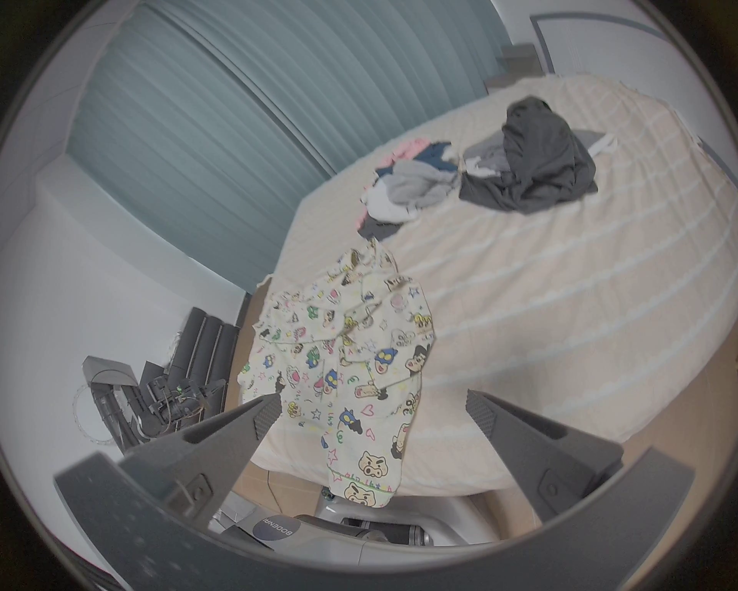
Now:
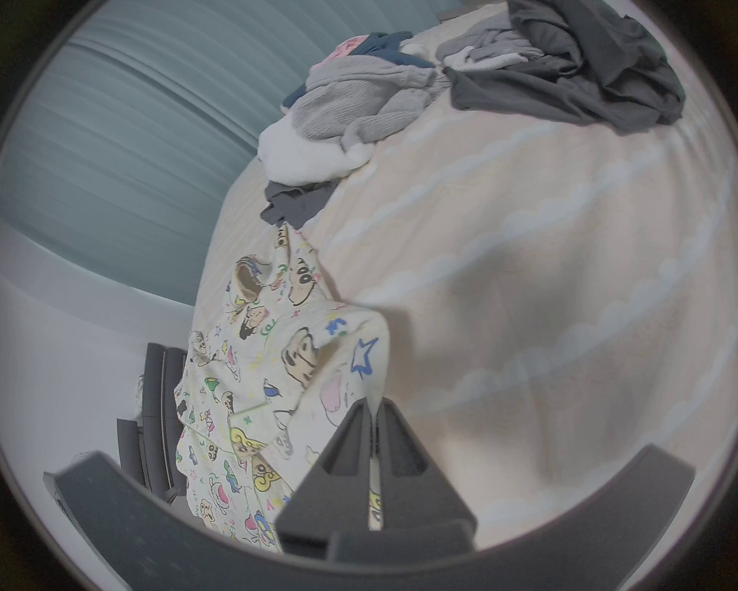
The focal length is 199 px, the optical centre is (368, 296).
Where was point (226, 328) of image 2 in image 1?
[322, 284]
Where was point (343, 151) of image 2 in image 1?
[407, 211]
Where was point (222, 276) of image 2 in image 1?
[313, 259]
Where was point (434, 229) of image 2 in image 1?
[437, 249]
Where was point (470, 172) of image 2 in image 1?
[454, 232]
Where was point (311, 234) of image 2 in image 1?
[388, 245]
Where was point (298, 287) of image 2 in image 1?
[385, 263]
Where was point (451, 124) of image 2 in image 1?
[455, 208]
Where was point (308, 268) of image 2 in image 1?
[389, 257]
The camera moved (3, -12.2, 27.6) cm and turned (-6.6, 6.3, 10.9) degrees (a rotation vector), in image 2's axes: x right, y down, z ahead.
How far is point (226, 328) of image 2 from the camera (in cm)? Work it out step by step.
Match in image 1: (322, 284)
Lens distortion: too large to triangulate
Depth ~ 29.4 cm
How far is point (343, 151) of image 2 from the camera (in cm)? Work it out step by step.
Match in image 1: (407, 211)
Lens distortion: too large to triangulate
Depth ~ 19.6 cm
